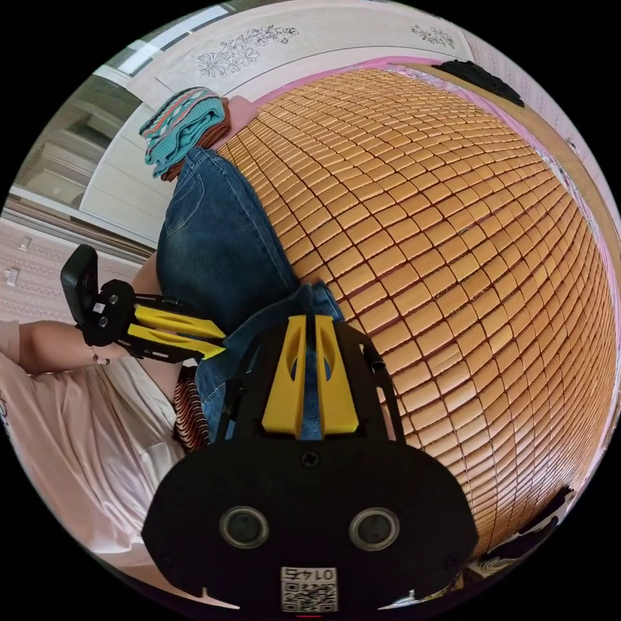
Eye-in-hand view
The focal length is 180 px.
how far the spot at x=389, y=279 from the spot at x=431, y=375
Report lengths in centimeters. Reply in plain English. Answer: They're about 11.1 cm apart.
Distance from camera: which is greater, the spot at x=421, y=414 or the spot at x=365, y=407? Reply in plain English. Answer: The spot at x=421, y=414 is deeper.
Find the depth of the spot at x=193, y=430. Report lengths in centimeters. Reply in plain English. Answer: 30.3 cm from the camera.
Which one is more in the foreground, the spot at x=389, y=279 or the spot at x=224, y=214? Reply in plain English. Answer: Pretty sure it's the spot at x=389, y=279.
